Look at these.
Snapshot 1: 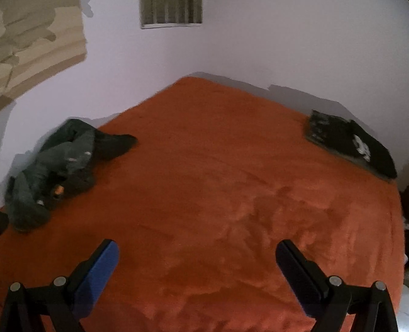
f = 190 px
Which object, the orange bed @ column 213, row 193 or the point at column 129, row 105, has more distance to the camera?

the point at column 129, row 105

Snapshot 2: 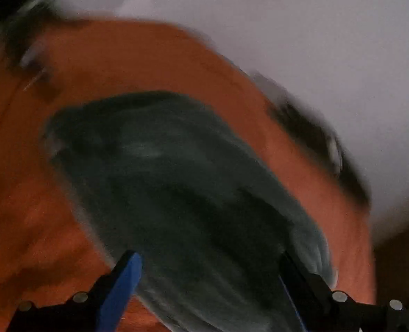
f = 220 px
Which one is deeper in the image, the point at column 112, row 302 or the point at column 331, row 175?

the point at column 331, row 175

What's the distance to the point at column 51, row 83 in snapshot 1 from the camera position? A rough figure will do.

507 millimeters

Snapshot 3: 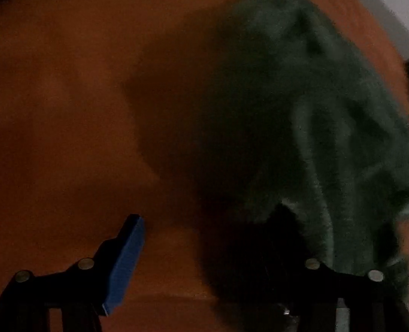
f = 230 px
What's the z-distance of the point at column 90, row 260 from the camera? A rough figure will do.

80 millimeters

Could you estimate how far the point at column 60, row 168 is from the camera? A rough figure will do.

137 millimeters

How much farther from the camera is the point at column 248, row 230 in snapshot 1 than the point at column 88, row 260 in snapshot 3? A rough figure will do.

382 millimeters

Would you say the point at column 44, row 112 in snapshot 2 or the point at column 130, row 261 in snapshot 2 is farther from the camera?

the point at column 44, row 112 in snapshot 2

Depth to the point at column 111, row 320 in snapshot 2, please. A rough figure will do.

61 millimeters

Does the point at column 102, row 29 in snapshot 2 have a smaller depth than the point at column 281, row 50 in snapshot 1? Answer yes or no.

yes

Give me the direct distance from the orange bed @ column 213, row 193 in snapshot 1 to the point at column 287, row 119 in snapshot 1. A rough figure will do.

600 millimeters

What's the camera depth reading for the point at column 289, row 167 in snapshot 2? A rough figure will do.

483 millimeters

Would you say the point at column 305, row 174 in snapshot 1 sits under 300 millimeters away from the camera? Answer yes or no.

no

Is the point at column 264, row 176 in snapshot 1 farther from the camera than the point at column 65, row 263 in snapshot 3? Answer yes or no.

yes

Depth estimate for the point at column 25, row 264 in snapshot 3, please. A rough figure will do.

112 millimeters

